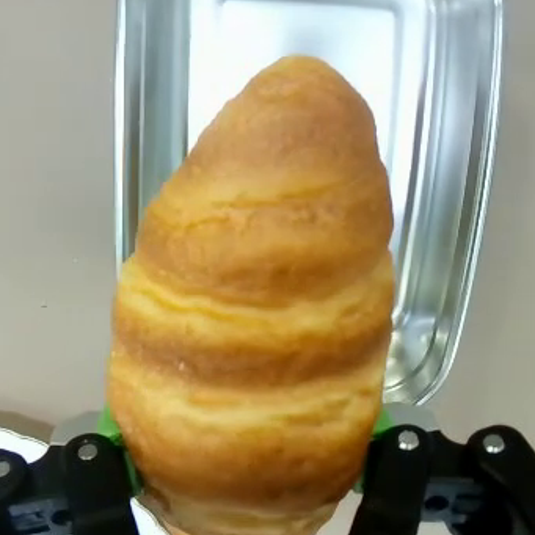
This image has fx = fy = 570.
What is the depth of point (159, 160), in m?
0.222
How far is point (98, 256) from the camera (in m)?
0.264
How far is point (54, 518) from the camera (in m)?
0.095
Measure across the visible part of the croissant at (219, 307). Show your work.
Actual size ≈ 5.2 cm
Edge pixels: (115, 298), (391, 322)
Size in pixels = √((391 - 115)² + (322 - 298)²) = 277 px
